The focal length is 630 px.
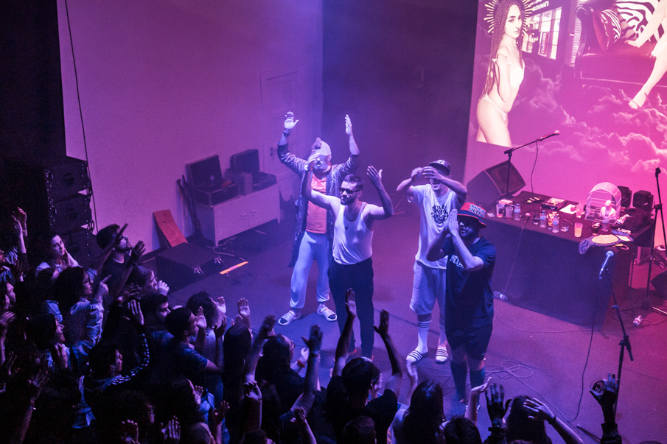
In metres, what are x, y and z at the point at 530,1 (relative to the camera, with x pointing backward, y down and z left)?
(-7.64, -2.66, -2.37)

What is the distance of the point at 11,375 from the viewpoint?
3.17m

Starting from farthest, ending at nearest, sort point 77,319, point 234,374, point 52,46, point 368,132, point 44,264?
point 368,132 > point 52,46 > point 44,264 > point 77,319 > point 234,374

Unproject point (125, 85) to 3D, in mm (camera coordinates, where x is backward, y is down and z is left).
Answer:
(-6923, -1530, 2321)

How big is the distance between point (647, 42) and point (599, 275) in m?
2.87

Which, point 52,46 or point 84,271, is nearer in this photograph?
point 84,271

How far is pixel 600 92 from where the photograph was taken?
743cm

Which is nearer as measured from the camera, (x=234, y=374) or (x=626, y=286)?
(x=234, y=374)

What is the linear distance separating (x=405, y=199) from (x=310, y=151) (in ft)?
5.66

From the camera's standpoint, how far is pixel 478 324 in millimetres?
4387

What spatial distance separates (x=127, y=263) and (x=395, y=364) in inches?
90.1

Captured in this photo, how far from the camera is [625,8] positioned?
7.11m

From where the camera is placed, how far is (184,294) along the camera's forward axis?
6.70m

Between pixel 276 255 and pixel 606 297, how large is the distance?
3698 millimetres

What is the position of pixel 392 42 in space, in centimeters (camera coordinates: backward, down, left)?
(-862, -246, -80)

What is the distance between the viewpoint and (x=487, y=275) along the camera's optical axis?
14.2 ft

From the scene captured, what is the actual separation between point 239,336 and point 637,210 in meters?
4.67

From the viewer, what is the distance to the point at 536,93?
788 centimetres

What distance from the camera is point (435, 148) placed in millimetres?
8712

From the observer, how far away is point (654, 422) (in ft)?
15.8

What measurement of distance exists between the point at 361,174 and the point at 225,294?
11.4ft

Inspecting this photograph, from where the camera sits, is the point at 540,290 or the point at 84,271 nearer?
the point at 84,271

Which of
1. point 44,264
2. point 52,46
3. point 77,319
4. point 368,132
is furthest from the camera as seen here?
point 368,132
